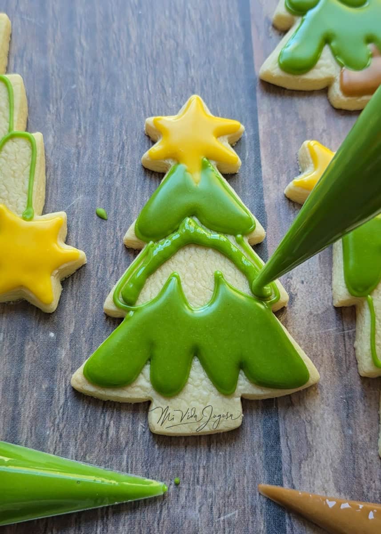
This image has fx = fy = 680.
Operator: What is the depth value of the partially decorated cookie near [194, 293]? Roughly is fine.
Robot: approx. 21 cm
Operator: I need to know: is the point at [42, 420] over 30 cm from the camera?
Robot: nope
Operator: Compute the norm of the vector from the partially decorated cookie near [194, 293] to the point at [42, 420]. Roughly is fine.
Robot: approx. 6 cm
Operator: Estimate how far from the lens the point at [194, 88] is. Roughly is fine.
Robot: approx. 24 cm
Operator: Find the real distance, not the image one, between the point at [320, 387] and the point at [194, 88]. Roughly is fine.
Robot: approx. 11 cm
